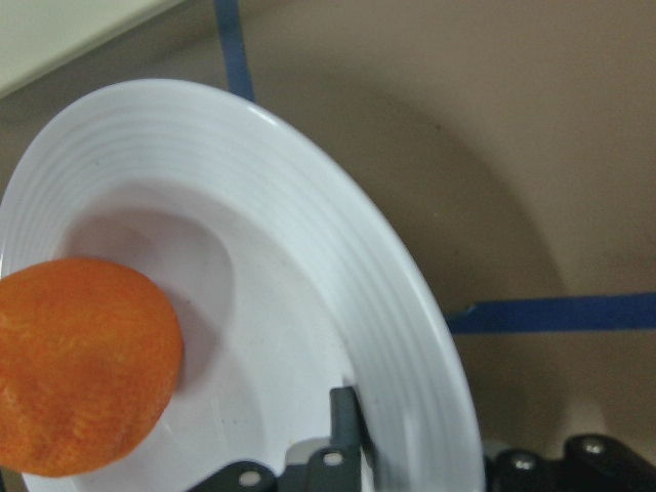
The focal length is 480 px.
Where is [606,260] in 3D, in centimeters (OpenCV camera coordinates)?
(7.5, 0.4, 13.0)

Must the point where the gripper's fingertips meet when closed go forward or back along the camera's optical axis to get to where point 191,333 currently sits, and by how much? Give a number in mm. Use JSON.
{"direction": "forward", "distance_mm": 28}

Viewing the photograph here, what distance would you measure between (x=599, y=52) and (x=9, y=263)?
0.749 ft

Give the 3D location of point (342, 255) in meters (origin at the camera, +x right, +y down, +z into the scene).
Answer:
(0.003, 0.003, 0.124)

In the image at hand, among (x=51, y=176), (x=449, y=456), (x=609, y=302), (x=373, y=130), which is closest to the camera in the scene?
(x=449, y=456)

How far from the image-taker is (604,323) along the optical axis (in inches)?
5.21

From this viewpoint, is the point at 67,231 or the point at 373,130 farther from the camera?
the point at 67,231

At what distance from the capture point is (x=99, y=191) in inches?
6.80

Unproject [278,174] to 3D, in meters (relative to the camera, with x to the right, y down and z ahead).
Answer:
(-0.014, -0.020, 0.131)

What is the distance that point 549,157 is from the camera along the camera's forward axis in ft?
0.431

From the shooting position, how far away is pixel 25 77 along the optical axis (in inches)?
8.42

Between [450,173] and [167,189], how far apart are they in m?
0.092

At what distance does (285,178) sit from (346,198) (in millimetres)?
21

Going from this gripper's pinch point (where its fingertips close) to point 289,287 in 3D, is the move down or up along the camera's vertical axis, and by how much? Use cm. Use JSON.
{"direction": "up", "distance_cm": 4.4}

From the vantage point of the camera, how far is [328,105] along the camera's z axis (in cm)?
15.8

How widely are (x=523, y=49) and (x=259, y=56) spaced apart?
86 millimetres

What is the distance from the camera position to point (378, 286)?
0.118 m

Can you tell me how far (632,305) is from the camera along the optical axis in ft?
0.422

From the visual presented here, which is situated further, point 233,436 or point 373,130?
point 233,436

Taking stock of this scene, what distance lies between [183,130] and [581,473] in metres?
0.137

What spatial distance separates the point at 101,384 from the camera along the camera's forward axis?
0.154 metres

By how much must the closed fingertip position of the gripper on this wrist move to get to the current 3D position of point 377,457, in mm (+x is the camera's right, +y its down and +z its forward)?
(1, -1, -33)

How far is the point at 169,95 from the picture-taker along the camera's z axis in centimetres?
14.2

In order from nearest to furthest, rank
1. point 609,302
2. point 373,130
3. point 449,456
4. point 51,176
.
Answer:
point 449,456, point 609,302, point 373,130, point 51,176

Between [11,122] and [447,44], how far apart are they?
0.699 ft

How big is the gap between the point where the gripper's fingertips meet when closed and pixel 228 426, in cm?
6.1

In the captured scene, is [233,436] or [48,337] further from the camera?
[233,436]
